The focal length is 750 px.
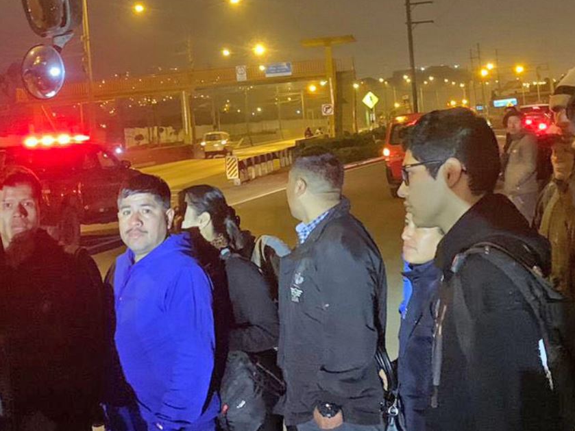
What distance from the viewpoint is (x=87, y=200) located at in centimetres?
1548

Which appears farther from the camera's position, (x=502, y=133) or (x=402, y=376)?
(x=502, y=133)

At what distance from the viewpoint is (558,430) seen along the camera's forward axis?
6.78 feet

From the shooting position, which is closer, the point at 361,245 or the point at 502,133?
the point at 361,245

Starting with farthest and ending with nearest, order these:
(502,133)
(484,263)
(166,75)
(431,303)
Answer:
(166,75)
(502,133)
(431,303)
(484,263)

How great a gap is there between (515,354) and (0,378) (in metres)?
1.55

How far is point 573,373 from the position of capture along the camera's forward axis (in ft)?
6.80

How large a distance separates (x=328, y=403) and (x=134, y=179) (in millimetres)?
1274

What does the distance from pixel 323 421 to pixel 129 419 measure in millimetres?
839

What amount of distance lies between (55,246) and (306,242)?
1.11 meters

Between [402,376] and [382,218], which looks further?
[382,218]

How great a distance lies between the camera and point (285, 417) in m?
3.38

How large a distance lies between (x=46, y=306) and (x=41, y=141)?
12.1 m

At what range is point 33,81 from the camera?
11.3 ft

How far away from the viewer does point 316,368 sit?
3.21m

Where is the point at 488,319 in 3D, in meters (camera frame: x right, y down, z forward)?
(0.53, 0.28, 2.09)

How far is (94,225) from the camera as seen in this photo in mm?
16924

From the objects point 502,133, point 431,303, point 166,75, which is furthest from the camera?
point 166,75

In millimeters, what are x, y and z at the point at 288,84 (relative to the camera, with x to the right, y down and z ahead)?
(-46, -12641, 72881)

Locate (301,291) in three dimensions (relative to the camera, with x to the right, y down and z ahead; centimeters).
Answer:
(5, 32, 324)

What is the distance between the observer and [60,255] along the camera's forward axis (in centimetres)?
324

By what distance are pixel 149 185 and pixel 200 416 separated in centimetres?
101

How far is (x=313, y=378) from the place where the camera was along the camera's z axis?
3.22m
